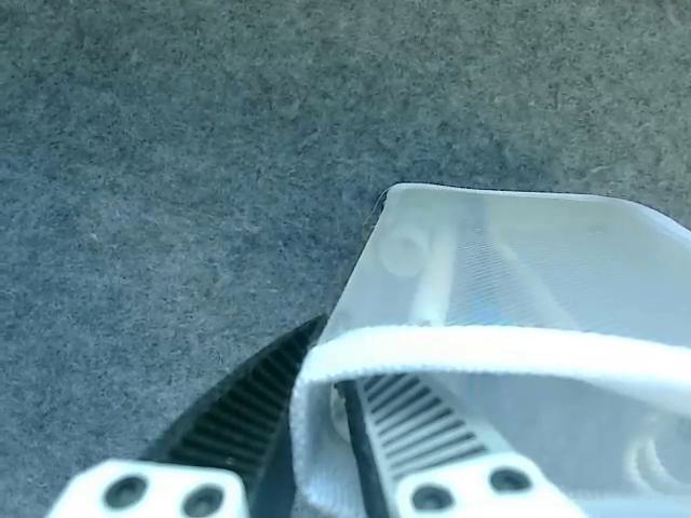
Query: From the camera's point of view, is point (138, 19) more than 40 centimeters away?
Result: no
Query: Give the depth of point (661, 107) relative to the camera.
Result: 27.0 centimeters
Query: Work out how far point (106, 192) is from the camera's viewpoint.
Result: 25.6 centimeters
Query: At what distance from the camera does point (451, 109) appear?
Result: 26.5 centimeters
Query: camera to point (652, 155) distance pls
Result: 27.0 centimeters
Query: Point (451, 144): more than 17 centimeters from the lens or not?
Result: yes
